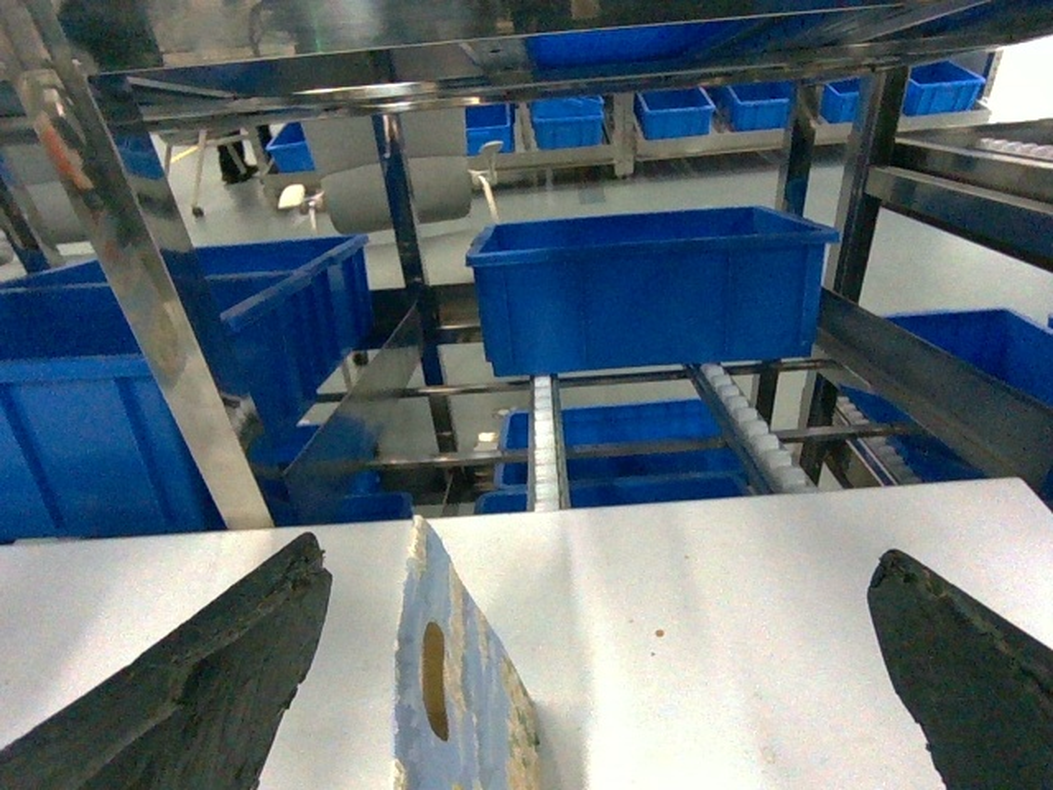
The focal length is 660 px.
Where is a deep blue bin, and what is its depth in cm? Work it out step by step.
Location: (708, 283)
Edges: (478, 301), (818, 278)
Size in pixels = sqrt((818 - 478)^2 + (301 - 278)^2) = 341 px
Actual size ≈ 43.8 cm
Depth = focal length * actual size / size in pixels = 660 * 43.8 / 341 = 84.8 cm
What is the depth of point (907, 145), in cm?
94.4
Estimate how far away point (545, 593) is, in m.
0.42
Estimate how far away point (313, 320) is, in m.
0.86
